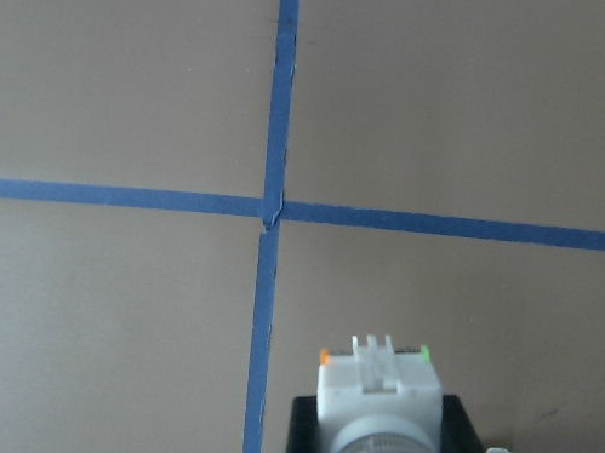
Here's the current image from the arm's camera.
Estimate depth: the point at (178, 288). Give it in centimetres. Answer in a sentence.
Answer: Along the camera's viewing axis, the point at (178, 288) is 29.3 cm out.
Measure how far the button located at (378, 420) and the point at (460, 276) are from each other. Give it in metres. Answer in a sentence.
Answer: The estimated distance from the point at (460, 276) to the button located at (378, 420) is 0.153 m.
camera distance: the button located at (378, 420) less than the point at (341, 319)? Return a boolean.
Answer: True
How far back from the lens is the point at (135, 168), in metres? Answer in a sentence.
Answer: The camera sees the point at (135, 168) at a depth of 0.295 m.
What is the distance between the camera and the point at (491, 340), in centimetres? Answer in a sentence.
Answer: In this image, the depth of the point at (491, 340) is roughly 28.0 cm.
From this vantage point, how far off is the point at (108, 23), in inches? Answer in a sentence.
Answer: Looking through the camera, the point at (108, 23) is about 11.6 in away.
